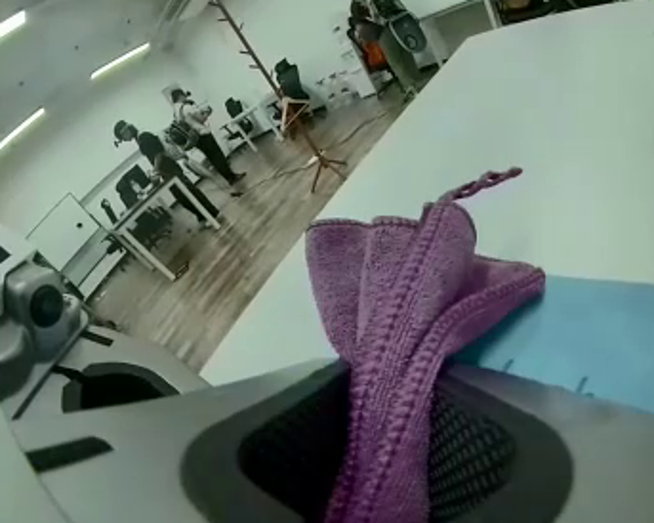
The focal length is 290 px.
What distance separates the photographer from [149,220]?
12.708 ft

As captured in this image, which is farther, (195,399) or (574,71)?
(574,71)

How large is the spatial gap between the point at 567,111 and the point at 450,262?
0.727 ft

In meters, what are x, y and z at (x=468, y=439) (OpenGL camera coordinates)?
(0.037, -0.051, -0.069)

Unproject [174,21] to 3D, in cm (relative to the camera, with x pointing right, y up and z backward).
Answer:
(-321.8, 447.7, -433.5)

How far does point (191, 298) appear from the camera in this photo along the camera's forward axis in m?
2.431

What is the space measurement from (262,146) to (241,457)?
563.0 cm

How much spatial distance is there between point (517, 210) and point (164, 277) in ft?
12.019

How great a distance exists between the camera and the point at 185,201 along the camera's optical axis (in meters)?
3.420

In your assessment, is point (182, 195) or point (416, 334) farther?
point (182, 195)

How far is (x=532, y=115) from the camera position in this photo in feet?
0.666

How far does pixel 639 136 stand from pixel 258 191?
3604 millimetres

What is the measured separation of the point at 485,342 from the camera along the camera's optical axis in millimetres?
113

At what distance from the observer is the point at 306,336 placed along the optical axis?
0.187m

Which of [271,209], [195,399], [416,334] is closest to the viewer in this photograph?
[195,399]

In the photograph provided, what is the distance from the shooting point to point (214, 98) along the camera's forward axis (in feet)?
18.025

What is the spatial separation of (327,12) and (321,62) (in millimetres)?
808

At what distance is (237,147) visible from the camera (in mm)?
5532

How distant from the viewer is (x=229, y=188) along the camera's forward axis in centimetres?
434.7

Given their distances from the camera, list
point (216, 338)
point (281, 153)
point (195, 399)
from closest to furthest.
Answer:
point (195, 399) < point (216, 338) < point (281, 153)

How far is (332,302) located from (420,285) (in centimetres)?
3.8

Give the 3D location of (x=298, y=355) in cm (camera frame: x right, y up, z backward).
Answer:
(-1.8, -5.8, -17.9)

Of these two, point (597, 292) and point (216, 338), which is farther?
point (216, 338)
